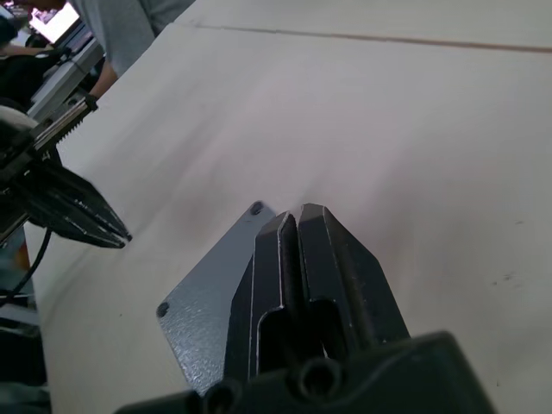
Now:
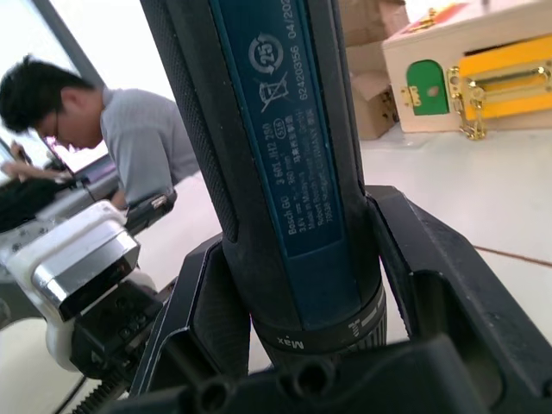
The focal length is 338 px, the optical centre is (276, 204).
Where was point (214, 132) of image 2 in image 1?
moved
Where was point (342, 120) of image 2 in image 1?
moved
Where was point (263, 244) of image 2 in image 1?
moved
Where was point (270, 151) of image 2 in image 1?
moved
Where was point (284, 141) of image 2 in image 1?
moved
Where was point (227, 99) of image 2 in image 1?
moved
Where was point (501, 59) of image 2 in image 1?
out of view
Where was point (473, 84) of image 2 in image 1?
out of view
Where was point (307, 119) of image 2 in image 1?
moved
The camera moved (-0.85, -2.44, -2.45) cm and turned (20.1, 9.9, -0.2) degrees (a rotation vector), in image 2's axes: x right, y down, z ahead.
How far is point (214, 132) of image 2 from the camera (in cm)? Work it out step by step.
Same point in image 1: it moved, so can't triangulate
Depth by eye ≈ 6.0 cm
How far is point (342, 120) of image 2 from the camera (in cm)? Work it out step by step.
Same point in image 1: it moved, so can't triangulate
Depth by eye ≈ 6.3 cm
